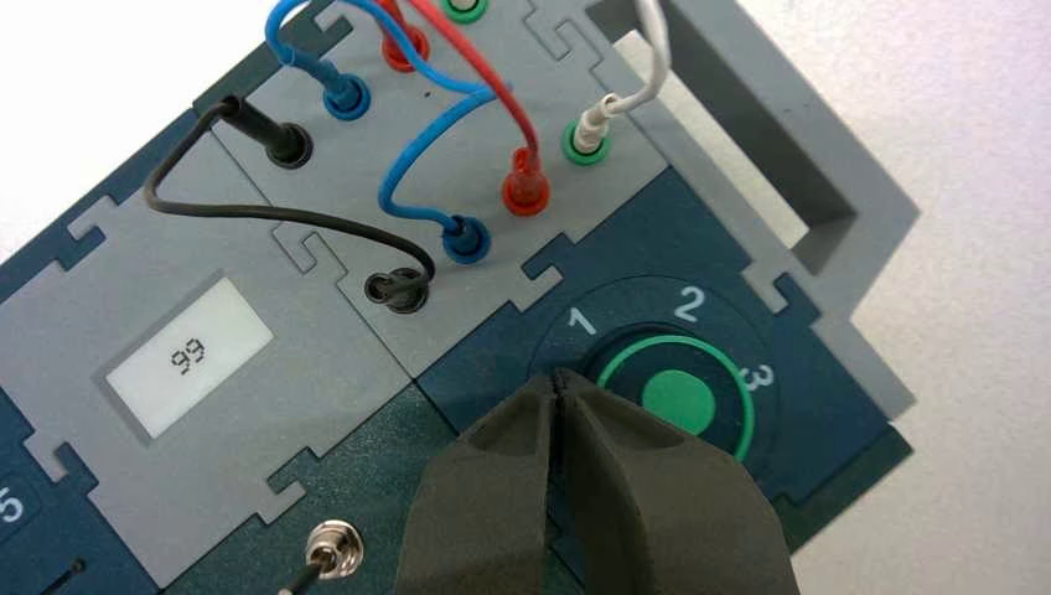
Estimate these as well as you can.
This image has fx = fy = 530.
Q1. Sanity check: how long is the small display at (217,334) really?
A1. 45 mm

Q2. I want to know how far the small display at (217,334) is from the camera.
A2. 148 mm

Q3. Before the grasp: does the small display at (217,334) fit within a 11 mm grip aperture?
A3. No

